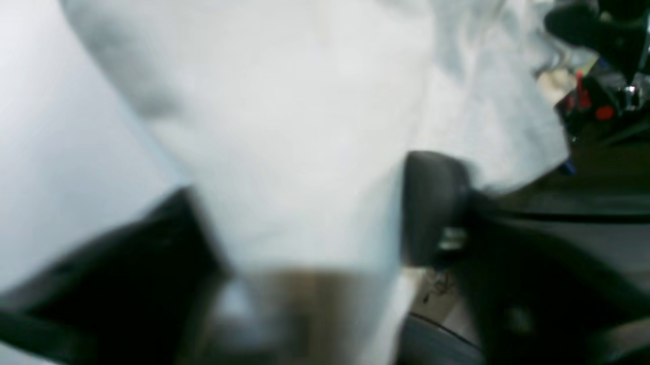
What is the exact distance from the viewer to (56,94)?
7.2 centimetres

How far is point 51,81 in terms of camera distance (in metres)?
0.072

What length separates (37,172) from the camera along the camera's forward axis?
6.8 cm

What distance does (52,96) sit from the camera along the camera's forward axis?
72mm
